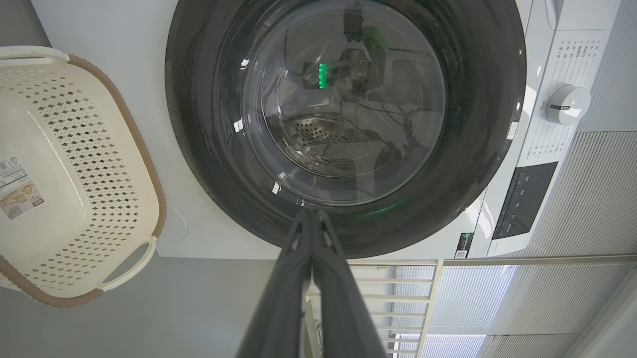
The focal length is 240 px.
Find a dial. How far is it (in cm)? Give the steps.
Pixel: (566, 103)
Edge pixels: (563, 124), (572, 85)
Apparent size = √((572 - 563)² + (124 - 85)²) = 40 px
True size ≈ 4.9 cm
Distance = focal length · true size / apparent size = 240 · 4.9 / 40 = 29.4 cm
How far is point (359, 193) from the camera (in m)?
0.40
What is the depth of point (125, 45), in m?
0.32
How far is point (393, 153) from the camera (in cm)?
37.2
